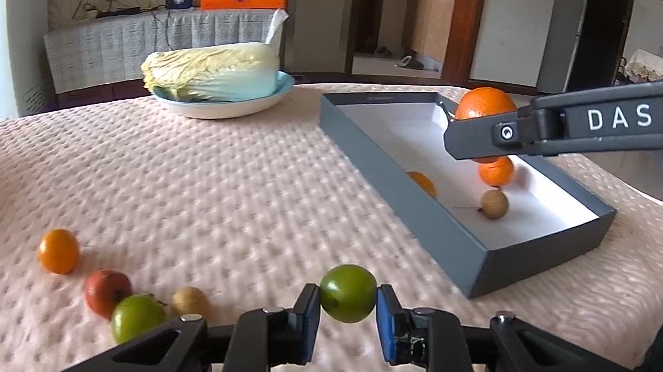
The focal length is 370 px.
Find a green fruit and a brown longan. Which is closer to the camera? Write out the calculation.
Green fruit: at (348, 300), depth ≈ 14.3 cm
Brown longan: at (495, 204), depth ≈ 29.8 cm
Depths: 14.3 < 29.8
Closer: green fruit
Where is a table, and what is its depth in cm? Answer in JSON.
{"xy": [201, 194], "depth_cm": 30.1}
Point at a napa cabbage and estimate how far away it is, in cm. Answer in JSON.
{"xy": [211, 75], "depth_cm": 44.0}
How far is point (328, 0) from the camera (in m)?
1.967
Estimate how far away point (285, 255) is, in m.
0.250
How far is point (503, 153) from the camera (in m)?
0.142
